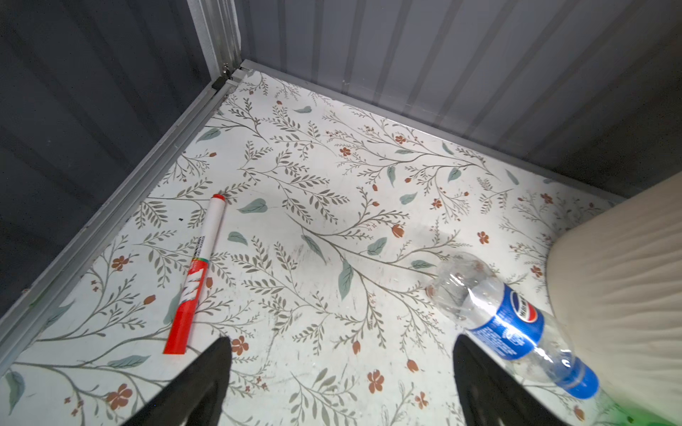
(1) If the column index for the blue-labelled bottle seen at (524, 334) were accidentally copied from the red-and-white marker pen seen at (176, 345), would it be too large or too small, with columns numbered left to right?
a. too large
b. too small
Solution: b
(2) Stitching this image onto the left end of a panorama, would the blue-labelled bottle seen at (524, 334) sit nearer the stitch line than the far edge?
a. yes
b. no
Solution: a
(3) Would pulling the red-and-white marker pen seen at (176, 345) to the left bring it closer to the centre of the photo?
a. no
b. yes
Solution: a
